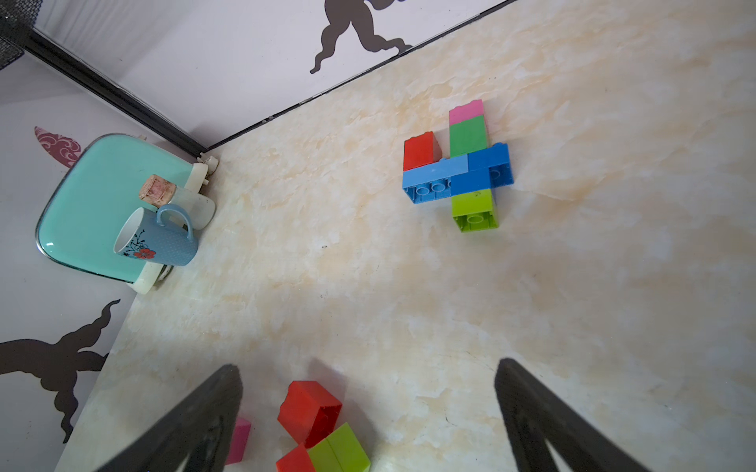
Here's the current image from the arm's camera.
- Camera's-eye view: which sideways move, right or left, would risk hitting the green brick at (473, 207)? Answer in JSON.
- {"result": "right"}
- Which direction, right or left, do you sweep the green brick at (473, 207) to get it farther from the gripper, as the camera sees it? Answer in JSON.
- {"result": "right"}
- If you index the photo as a matrix with rows counted from the top, does the pink lego brick at (471, 110) sit in an earlier row than the green brick at (473, 207)? Answer in JSON.
- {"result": "yes"}
- Were the pink lego brick at (471, 110) moved across to the gripper's other side, would it appear right of the gripper in the image? Answer in JSON.
- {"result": "no"}
